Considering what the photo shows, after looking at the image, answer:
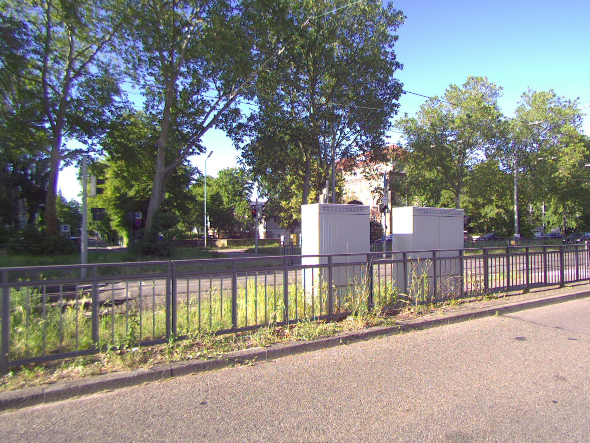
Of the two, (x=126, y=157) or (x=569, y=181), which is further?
(x=569, y=181)

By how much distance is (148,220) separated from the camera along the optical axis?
20.0 m

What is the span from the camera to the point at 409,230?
20.7ft

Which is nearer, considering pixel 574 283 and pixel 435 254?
pixel 435 254

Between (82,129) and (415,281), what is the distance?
74.2 ft

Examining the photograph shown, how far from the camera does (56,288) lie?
32.4 feet

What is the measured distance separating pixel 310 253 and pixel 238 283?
167 inches

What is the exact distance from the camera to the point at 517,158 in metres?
43.6

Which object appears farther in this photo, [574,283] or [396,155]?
[396,155]

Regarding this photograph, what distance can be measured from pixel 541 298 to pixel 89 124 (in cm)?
2343

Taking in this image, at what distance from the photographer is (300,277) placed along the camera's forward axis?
190 inches

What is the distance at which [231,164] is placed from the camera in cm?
7439

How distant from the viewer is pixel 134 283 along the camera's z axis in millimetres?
9616

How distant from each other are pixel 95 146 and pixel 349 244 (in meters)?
22.1

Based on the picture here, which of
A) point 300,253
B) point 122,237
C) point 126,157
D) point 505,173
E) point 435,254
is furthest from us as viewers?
point 122,237

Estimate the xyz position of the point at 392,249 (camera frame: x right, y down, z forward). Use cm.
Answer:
(180, 50, 663)

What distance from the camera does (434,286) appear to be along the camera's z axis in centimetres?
629

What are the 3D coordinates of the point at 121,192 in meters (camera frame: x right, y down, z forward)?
(-20.49, -3.32, 44.05)

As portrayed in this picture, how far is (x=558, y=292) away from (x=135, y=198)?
40461mm

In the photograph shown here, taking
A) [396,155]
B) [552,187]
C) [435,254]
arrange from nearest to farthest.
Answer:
[435,254]
[396,155]
[552,187]

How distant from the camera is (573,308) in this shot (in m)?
6.34

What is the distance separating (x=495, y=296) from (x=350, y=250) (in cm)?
318

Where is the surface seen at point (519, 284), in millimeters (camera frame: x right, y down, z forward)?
(4698, 1259, 7391)
